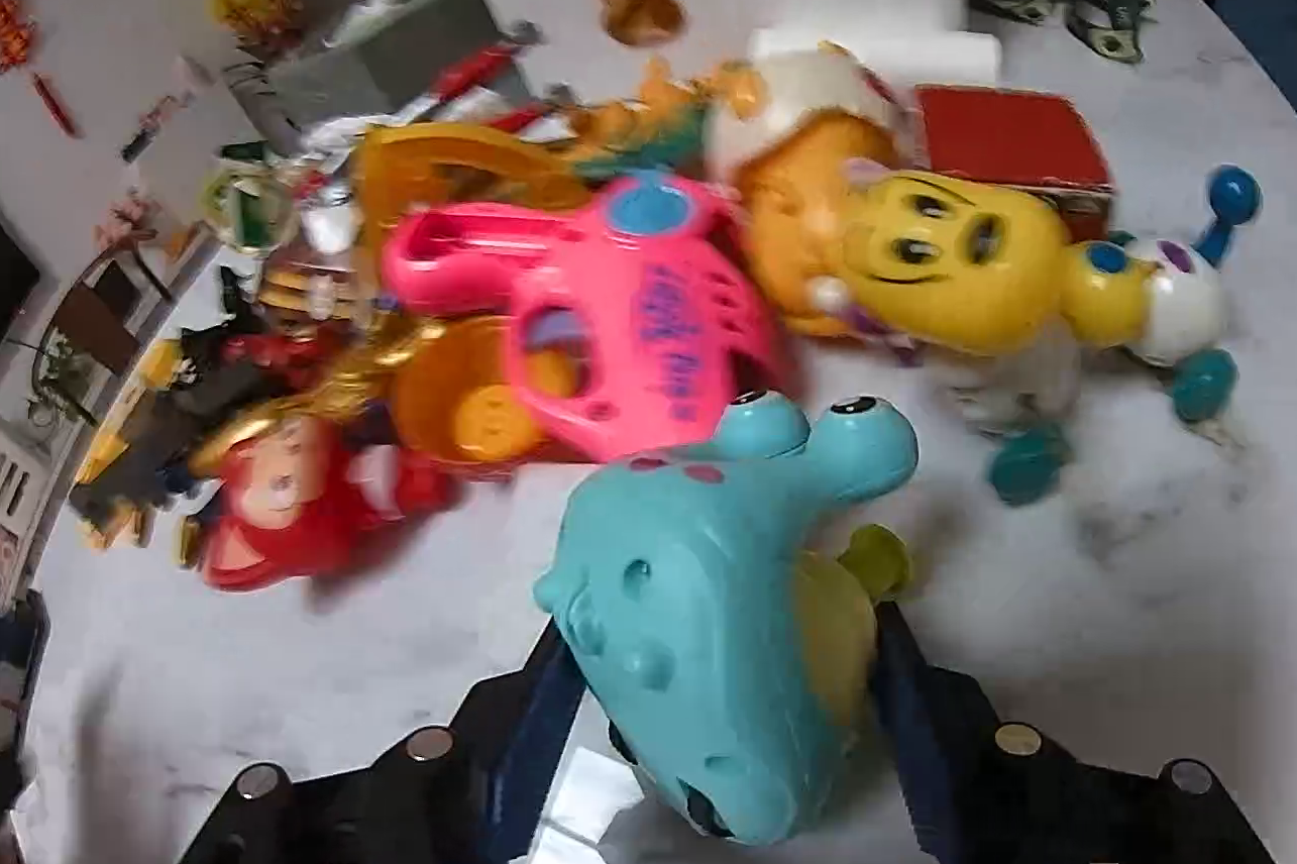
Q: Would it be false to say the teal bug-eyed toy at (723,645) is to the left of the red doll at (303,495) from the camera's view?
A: yes
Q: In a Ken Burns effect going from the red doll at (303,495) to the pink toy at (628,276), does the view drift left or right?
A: right
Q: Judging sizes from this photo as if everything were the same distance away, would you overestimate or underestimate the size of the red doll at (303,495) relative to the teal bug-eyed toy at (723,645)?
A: underestimate
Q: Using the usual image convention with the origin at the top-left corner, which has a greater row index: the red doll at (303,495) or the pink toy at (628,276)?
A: the red doll
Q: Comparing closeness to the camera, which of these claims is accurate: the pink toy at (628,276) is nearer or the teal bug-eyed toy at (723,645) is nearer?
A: the teal bug-eyed toy is nearer
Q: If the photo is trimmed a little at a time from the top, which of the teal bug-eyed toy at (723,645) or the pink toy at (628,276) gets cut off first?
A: the pink toy
